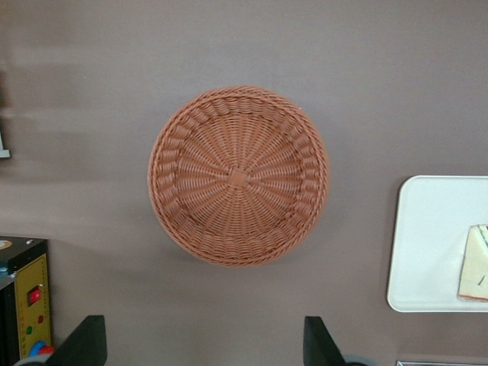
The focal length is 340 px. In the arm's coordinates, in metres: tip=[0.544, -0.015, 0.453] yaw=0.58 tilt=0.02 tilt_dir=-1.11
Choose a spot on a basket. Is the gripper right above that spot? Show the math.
Basket: pixel (239, 174)
Spot straight below the gripper: (224, 197)
Error right in the picture: about 0.026 m
Error up in the picture: about 0.040 m
Picture right, in the arm's axes = (cos(yaw), sin(yaw)) = (cos(0.58), sin(0.58)) = (0.836, 0.548)
Picture up, in the arm's axes = (-sin(yaw), cos(yaw)) = (-0.548, 0.836)
Move = error right * picture right + error up * picture up = 0.026 * (0.836, 0.548) + 0.040 * (-0.548, 0.836) = (0.000, 0.048) m
Goal = tip + move = (0.544, -0.015) + (0.000, 0.048) = (0.544, 0.033) m
Distance to move = sqrt(0.000^2 + 0.048^2) = 0.048 m
Lined up (within 0.02 m)? 0.048 >= 0.02, so no
